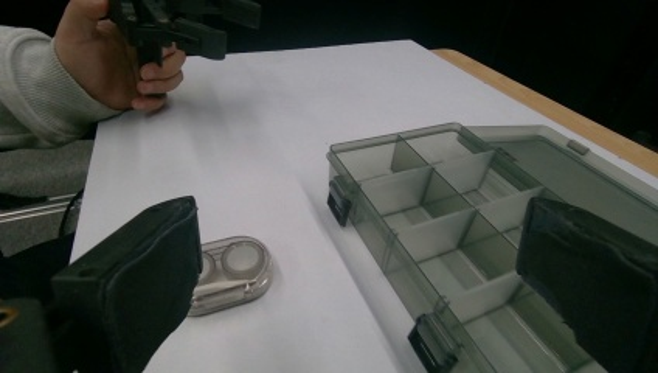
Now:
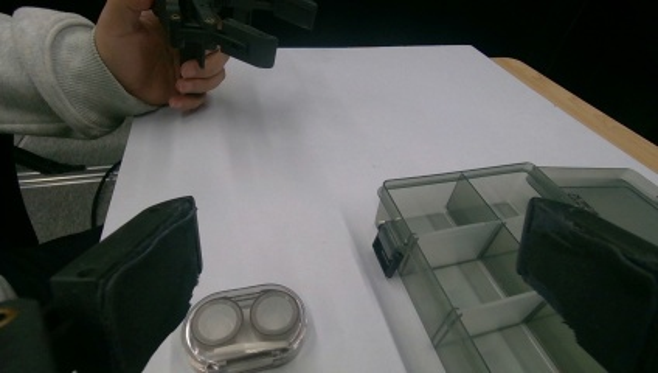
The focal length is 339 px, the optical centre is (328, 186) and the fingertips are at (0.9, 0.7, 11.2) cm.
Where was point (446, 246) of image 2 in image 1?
[387, 192]
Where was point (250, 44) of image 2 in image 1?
[202, 38]
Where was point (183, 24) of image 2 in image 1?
[140, 24]
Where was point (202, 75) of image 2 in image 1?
[161, 76]
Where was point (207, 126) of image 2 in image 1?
[170, 124]
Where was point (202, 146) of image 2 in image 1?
[168, 141]
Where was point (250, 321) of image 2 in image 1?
[221, 266]
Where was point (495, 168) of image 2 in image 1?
[427, 129]
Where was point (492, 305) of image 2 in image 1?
[422, 225]
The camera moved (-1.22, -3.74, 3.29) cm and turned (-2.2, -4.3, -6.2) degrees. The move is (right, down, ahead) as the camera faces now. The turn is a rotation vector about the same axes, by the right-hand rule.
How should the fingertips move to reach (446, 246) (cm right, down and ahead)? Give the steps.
In image 1: (387, 192)
Lens distortion: small
Without the rotation = (387, 192) rotated by (2.2, 4.3, 6.2) degrees = (413, 187)
Parallax in y = 187 − 246 = -59 px
Pixels from centre = 187 − 186 = 1 px
Depth = (focal length × move down − pixels from centre × move ahead) / parallax = (339 × (-3.74) − 1 × 3.29) / (-59) = (-1267.86 − 3.29) / (-59) = -1271.15 / (-59) = 21.5 cm
Right of the camera = (x − centre x) × depth / focal length = (446 − 328) × 21.5 / 339 = 7.5 cm
Down from the camera = (y − centre y) × depth / focal length = (246 − 186) × 21.5 / 339 = 3.8 cm
Offset = (right, down, depth) − fingertips = (7.5, 3.8, 21.5) − (0.9, 0.7, 11.2) = (6.6, 3.1, 10.3) cm
Between the fingers? no
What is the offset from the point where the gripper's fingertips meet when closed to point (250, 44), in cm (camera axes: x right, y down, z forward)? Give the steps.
In image 1: (202, 38)
Lens distortion: small
Without the rotation = (202, 38) rotated by (2.2, 4.3, 6.2) degrees = (245, 14)
Parallax in y = 14 − 44 = -30 px
Pixels from centre = 14 − 186 = -172 px
Depth = (focal length × move down − pixels from centre × move ahead) / parallax = (339 × (-3.74) − (-172) × 3.29) / (-30) = (-1267.86 − (-565.88)) / (-30) = -701.98 / (-30) = 23.4 cm
Right of the camera = (x − centre x) × depth / focal length = (250 − 328) × 23.4 / 339 = -5.4 cm
Down from the camera = (y − centre y) × depth / focal length = (44 − 186) × 23.4 / 339 = -9.8 cm
Offset = (right, down, depth) − fingertips = (-5.4, -9.8, 23.4) − (0.9, 0.7, 11.2) = (-6.3, -10.5, 12.2) cm
Between the fingers? no
